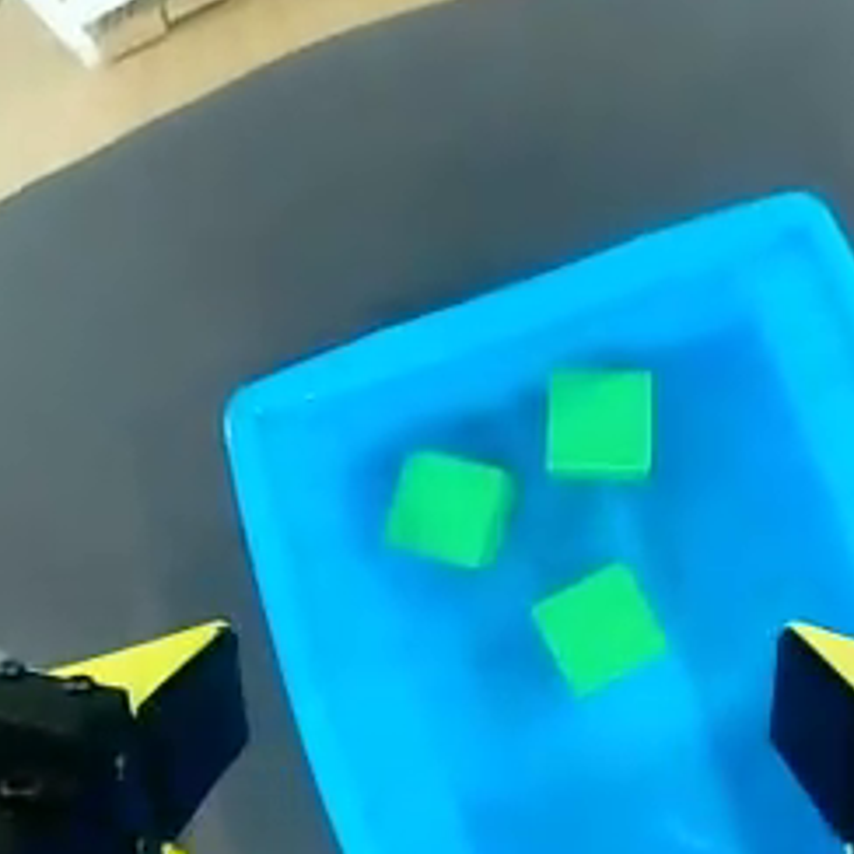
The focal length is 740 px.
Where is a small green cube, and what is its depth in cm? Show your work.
Pixel: (600, 628)
Endpoints: (551, 653), (648, 604)
Span in the image = sqrt((648 - 551)^2 + (653 - 604)^2) = 109 px
True span ≈ 3.0 cm
Depth = focal length * true span / span in the image = 740 * 3.0 / 109 = 20.4 cm
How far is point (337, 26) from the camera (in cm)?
124.7
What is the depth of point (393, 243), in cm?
27.3
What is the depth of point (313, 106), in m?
0.294
